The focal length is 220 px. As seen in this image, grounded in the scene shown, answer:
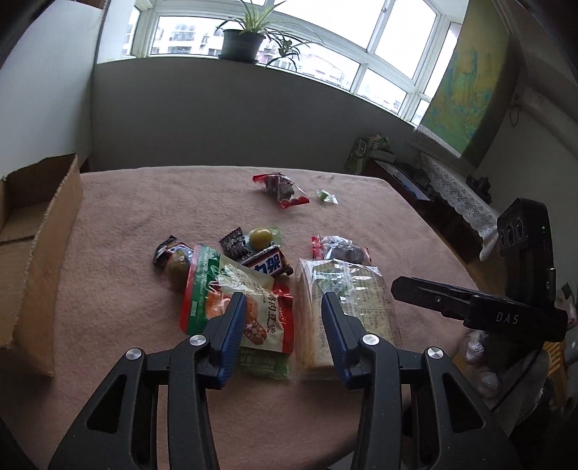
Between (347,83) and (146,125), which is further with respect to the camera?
(347,83)

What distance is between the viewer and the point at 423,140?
3.529 feet

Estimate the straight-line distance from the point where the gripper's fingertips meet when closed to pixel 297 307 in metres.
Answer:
0.071

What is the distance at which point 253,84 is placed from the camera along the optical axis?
2.036 feet

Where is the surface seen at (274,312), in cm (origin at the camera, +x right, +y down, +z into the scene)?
(-0.8, 5.6, 16.5)

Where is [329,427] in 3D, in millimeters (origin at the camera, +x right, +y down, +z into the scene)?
(35, 146, 124)

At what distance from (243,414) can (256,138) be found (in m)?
0.844

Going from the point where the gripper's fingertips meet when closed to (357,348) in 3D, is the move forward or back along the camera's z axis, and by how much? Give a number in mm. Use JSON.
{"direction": "back", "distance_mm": 57}

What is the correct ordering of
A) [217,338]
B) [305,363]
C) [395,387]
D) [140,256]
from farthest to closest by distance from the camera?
[140,256] → [305,363] → [217,338] → [395,387]

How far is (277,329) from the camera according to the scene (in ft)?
0.529

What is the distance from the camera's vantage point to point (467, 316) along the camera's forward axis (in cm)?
9.9

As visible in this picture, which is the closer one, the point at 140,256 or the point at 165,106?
the point at 140,256

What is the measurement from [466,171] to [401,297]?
2320mm

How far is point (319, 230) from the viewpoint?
0.997ft

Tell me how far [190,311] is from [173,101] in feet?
2.391

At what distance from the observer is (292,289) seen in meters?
0.217

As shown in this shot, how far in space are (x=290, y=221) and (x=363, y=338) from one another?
23.5 cm

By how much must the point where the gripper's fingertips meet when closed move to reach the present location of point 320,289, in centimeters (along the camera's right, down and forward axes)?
(3.0, 0.7, 5.4)

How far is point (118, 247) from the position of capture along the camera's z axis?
0.186 metres

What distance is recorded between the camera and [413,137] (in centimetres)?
104.1

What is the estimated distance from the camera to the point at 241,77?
1.936ft

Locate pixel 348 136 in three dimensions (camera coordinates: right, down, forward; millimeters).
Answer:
(296, -480, 928)

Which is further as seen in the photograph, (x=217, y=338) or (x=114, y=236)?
(x=114, y=236)

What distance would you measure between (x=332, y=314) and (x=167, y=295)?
146 mm

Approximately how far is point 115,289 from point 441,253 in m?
0.511

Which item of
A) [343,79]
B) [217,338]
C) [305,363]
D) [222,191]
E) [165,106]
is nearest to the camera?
[217,338]

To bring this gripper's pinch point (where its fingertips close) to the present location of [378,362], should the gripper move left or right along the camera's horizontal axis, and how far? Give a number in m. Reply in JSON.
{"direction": "right", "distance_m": 0.032}
